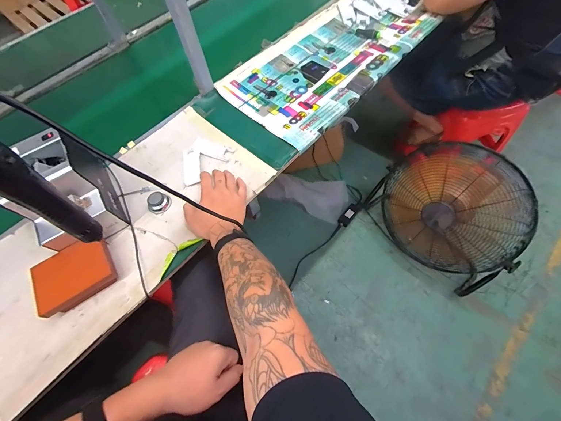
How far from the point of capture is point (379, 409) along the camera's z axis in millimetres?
996

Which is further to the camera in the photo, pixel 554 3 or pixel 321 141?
pixel 321 141

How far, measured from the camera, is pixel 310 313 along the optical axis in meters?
1.191

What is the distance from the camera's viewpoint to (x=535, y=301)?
115.6cm

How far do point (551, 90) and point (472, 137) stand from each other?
0.264m

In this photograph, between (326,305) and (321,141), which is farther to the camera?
(321,141)

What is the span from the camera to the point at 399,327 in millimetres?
1151

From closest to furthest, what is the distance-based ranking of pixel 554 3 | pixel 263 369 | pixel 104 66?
pixel 263 369 → pixel 554 3 → pixel 104 66

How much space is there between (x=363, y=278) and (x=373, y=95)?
0.984 m

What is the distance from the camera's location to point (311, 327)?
1.154 meters

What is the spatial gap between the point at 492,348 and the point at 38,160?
1.567 m

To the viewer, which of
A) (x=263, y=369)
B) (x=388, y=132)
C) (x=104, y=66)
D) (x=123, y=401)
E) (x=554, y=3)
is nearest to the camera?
(x=263, y=369)

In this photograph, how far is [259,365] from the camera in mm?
255

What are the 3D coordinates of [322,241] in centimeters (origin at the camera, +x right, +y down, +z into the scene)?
(21.1, 15.3, 133.2)

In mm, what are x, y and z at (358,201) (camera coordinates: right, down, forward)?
(405, -45, 1388)

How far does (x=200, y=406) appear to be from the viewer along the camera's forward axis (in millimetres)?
352

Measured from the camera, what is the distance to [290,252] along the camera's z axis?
132.3cm

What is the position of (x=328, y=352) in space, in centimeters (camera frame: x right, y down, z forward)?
(20.0, 59.3, 111.5)

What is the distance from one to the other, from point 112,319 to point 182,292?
122mm

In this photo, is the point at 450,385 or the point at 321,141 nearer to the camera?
the point at 450,385

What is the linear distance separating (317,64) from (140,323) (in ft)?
3.512

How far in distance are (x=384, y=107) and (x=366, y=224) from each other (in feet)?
2.138

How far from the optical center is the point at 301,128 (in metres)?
0.646
